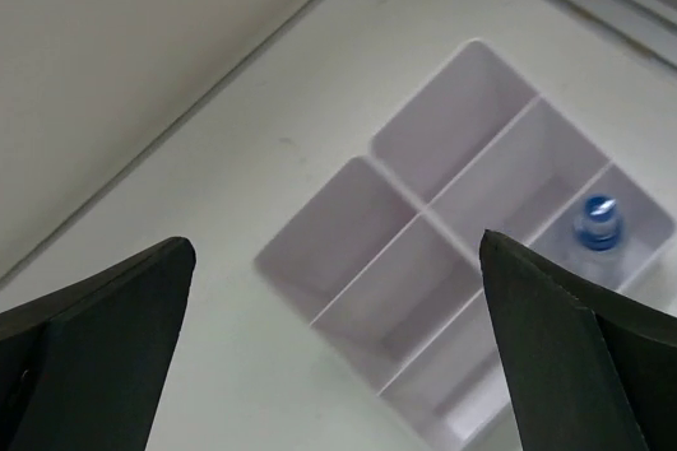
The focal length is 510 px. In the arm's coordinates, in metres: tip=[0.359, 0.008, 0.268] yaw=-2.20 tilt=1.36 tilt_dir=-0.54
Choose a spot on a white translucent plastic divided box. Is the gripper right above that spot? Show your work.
White translucent plastic divided box: pixel (374, 261)
Going straight down, the gripper lands at: (468, 337)
Gap right in the picture ≈ -0.042 m
Gap up in the picture ≈ 0.041 m
Picture right, in the arm's axes = (cos(yaw), sin(yaw)) = (cos(-2.20), sin(-2.20)) = (-0.589, -0.808)
Picture up, in the arm's axes = (-sin(yaw), cos(yaw)) = (0.808, -0.589)
Move = gap right × picture right + gap up × picture up = -0.042 × (-0.589, -0.808) + 0.041 × (0.808, -0.589) = (0.058, 0.010) m
New position = tip + move = (0.359, 0.008) + (0.058, 0.010) = (0.417, 0.018) m
Length of the move = √(0.058² + 0.010²) = 0.059 m
Lined up (within 0.02 m)? 0.059 ≥ 0.02, so no
